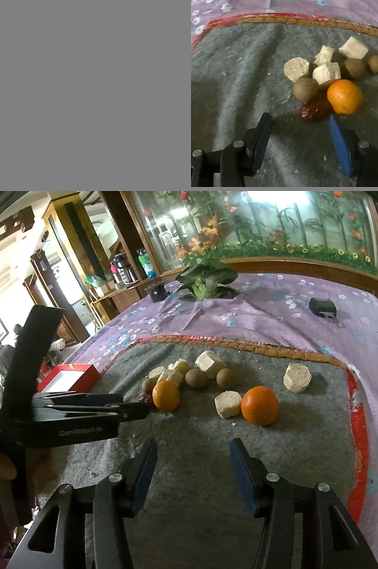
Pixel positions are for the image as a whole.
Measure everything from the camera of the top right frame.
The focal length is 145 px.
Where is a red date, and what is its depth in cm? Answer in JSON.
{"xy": [316, 110], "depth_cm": 12.0}
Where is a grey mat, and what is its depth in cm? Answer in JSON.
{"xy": [236, 93], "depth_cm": 12.9}
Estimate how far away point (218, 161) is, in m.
0.064
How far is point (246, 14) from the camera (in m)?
0.180
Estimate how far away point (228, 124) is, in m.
0.115
